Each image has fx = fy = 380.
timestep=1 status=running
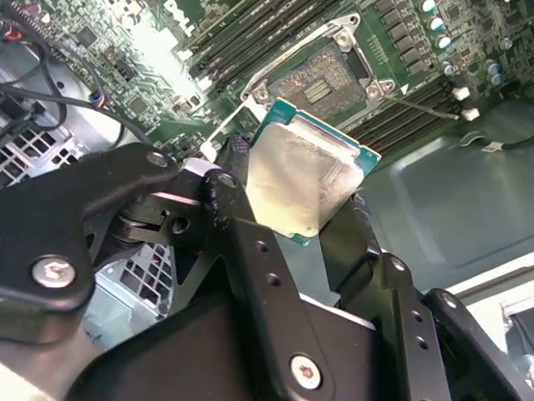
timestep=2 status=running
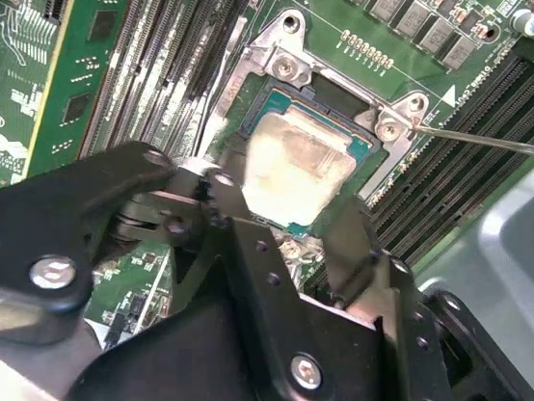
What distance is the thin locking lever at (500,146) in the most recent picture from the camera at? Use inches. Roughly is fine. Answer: 6
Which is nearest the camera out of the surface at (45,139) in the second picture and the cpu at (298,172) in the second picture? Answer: surface at (45,139) in the second picture
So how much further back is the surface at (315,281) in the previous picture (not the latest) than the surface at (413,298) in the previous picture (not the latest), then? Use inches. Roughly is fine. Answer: 7
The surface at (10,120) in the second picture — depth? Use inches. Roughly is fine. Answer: 6
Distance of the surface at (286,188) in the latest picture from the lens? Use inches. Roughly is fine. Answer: 6
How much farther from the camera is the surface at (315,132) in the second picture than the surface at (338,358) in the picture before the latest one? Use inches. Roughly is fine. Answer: 3
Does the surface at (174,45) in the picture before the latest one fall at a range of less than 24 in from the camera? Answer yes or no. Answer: yes
